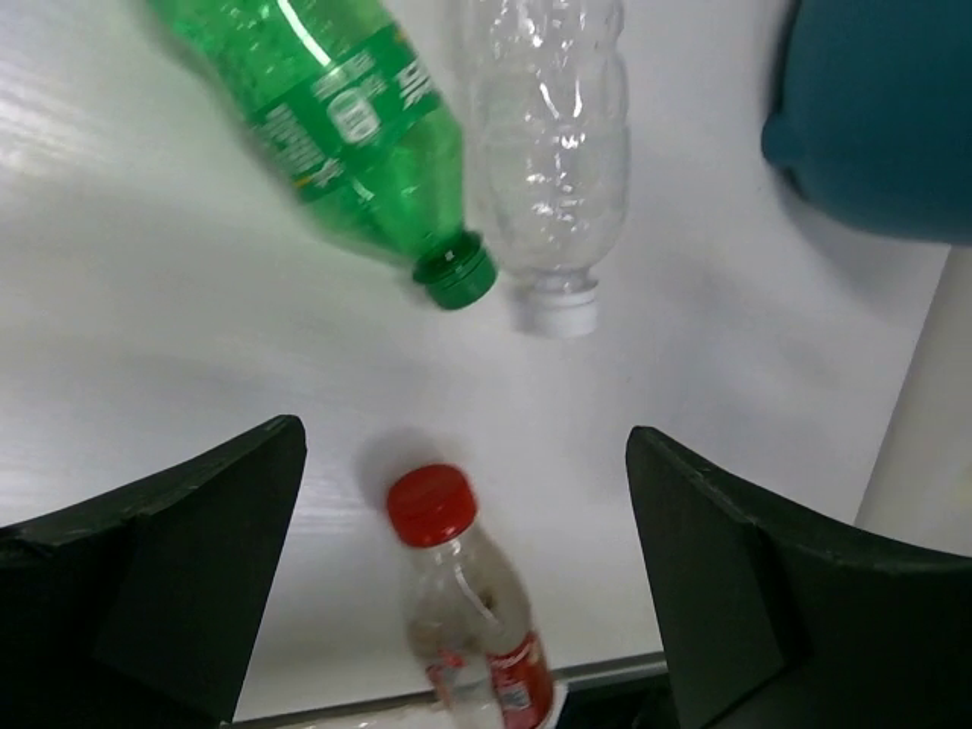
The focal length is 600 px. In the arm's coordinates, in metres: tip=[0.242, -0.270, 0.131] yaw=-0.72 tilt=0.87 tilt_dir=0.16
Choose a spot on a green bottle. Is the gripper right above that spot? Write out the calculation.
Green bottle: pixel (328, 82)
Spot straight below the gripper: (294, 350)
Error right in the picture ≈ -0.005 m, ignoring height (the point only appears right of the landing spot because of the viewpoint)
Error up in the picture ≈ 0.090 m
Picture right, in the arm's axes = (cos(yaw), sin(yaw)) = (cos(-0.72), sin(-0.72)) = (0.752, -0.659)
Picture up, in the arm's axes = (-sin(yaw), cos(yaw)) = (0.659, 0.752)
Move = error right * picture right + error up * picture up = -0.005 * (0.752, -0.659) + 0.090 * (0.659, 0.752) = (0.056, 0.071) m
Goal = tip + move = (0.242, -0.270) + (0.056, 0.071) = (0.298, -0.199) m
Distance to move = sqrt(0.056^2 + 0.071^2) = 0.090 m
Lined up (within 0.02 m)? 0.090 >= 0.02, so no
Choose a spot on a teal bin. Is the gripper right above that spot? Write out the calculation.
Teal bin: pixel (869, 129)
Spot straight below the gripper: (294, 350)
Error right in the picture ≈ 0.299 m
Error up in the picture ≈ 0.102 m
Picture right, in the arm's axes = (cos(yaw), sin(yaw)) = (cos(-0.72), sin(-0.72)) = (0.752, -0.659)
Picture up, in the arm's axes = (-sin(yaw), cos(yaw)) = (0.659, 0.752)
Move = error right * picture right + error up * picture up = 0.299 * (0.752, -0.659) + 0.102 * (0.659, 0.752) = (0.292, -0.120) m
Goal = tip + move = (0.242, -0.270) + (0.292, -0.120) = (0.534, -0.390) m
Distance to move = sqrt(0.292^2 + (-0.120)^2) = 0.316 m
Lined up (within 0.02 m)? 0.316 >= 0.02, so no
